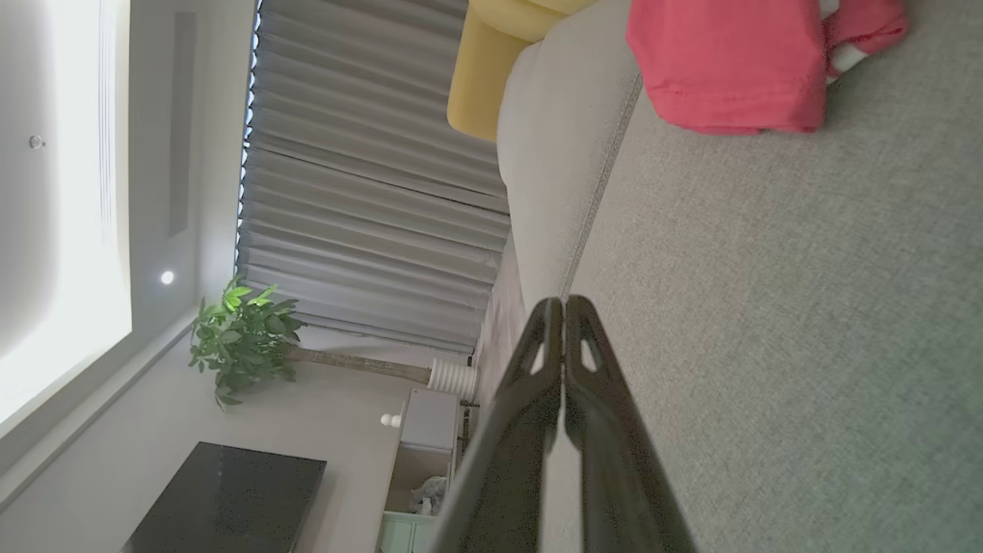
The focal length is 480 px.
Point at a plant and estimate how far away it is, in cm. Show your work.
Position in the image: (241, 337)
Opposite edges: (203, 372), (295, 305)
Span in the image = sqrt((295 - 203)**2 + (372 - 305)**2) = 114 px
Physical span ~ 74.9 cm
Distance from the camera = focal length * physical span / span in the image = 480 * 74.9 / 114 = 315.4 cm
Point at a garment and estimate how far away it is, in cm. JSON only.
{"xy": [731, 15], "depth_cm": 18.1}
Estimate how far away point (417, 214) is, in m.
3.79
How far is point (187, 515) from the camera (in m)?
2.25
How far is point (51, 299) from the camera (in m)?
2.27
